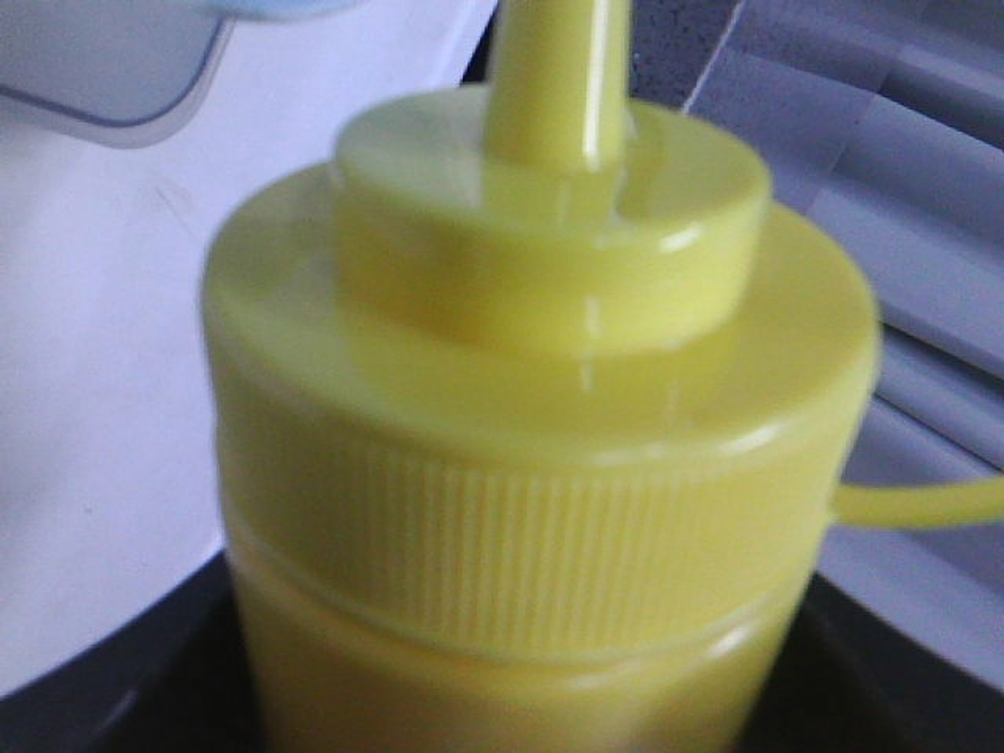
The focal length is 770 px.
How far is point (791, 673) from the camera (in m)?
0.072
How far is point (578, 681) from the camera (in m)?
0.061
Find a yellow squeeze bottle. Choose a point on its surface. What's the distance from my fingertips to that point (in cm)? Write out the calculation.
Where the fingertips would meet: pixel (517, 570), depth ~ 11.7 cm
Yellow squeeze bottle: pixel (542, 377), depth ~ 5.6 cm
Forward = object depth - fingertip depth = 5.6 - 11.7 = -6.1 cm
Right of the fingertips ~ 0.0 cm
Down from the fingertips ~ -3.1 cm
Distance = sqrt(forward**2 + right**2 + down**2) = sqrt((-6.1)**2 + 0.0**2 + (-3.1)**2) = 6.8 cm
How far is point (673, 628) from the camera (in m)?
0.062
